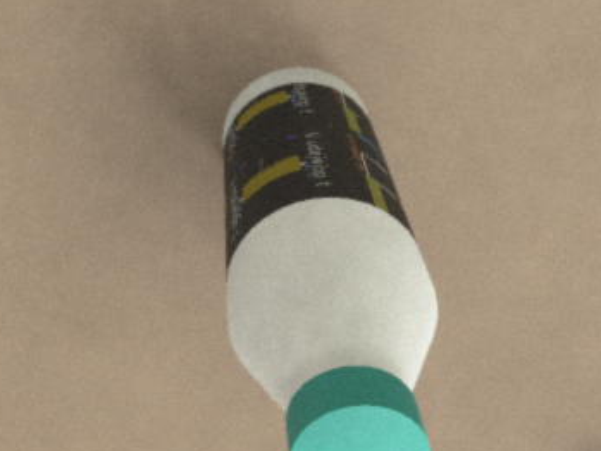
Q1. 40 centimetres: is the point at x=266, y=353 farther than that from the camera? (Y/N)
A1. N.

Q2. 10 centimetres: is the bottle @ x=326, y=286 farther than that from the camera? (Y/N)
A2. Y.

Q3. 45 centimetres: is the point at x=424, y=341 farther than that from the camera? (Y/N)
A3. N.

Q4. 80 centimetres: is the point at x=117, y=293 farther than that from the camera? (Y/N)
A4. N.

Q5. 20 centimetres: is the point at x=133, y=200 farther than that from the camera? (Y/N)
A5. Y.

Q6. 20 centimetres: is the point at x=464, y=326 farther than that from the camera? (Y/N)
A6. Y.

